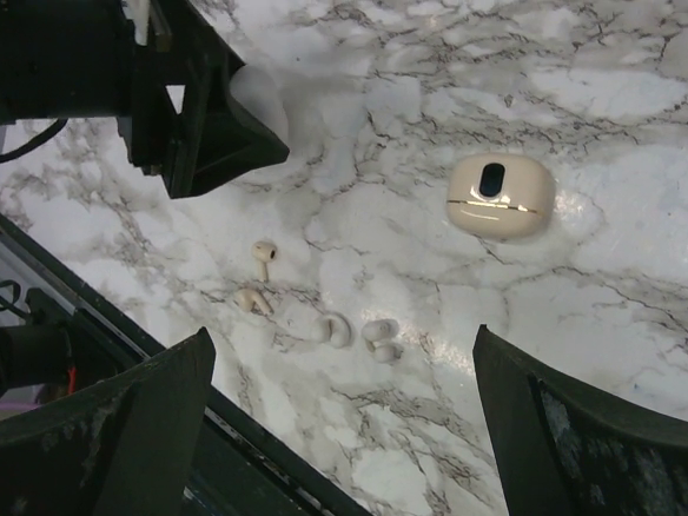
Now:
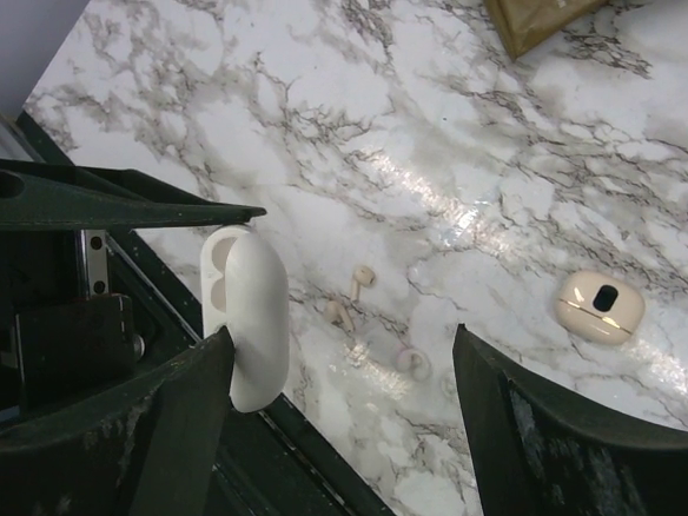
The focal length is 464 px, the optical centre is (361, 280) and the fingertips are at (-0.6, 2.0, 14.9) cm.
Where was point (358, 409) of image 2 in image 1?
[298, 396]
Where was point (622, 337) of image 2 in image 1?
[535, 221]
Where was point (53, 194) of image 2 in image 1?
out of view
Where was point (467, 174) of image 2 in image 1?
[331, 106]
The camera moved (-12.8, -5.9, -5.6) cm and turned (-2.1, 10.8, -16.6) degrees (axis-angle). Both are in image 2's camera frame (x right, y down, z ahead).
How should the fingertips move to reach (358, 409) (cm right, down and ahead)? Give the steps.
Match in image 1: (298, 396)
Lens distortion: small
With the camera's turn undone = (298, 396) rotated by (2.1, -10.8, 16.6) degrees = (177, 347)
Parallax in x = 177 - 358 = -181 px
Pixels from centre = 177 - 361 = -184 px
Depth = (focal length * move right - pixels from centre * move ahead) / parallax = (464 * (-12.8) - (-184) * (-5.6)) / (-181) = (-5939.2 - 1030.4) / (-181) = -6969.6 / (-181) = 38.5 cm
Right of the camera = (x - centre x) * depth / focal length = (358 - 361) * 38.5 / 464 = -0.2 cm
Down from the camera = (y - centre y) * depth / focal length = (409 - 280) * 38.5 / 464 = 10.7 cm
From the fingertips = (right, down, depth) - fingertips = (-0.2, 10.7, 38.5) - (-0.6, 2.0, 14.9) = (0.4, 8.7, 23.6) cm
Between the fingers? no
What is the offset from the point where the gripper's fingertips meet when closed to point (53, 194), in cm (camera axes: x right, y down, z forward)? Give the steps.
Match in image 1: out of view, so can't triangulate
Estimated depth: about 14.7 cm
Right of the camera: about -9.9 cm
Down from the camera: about -2.8 cm
From the fingertips = (right, down, depth) - fingertips = (-9.9, -2.8, 14.7) - (-0.6, 2.0, 14.9) = (-9.3, -4.8, -0.2) cm
Between the fingers? no
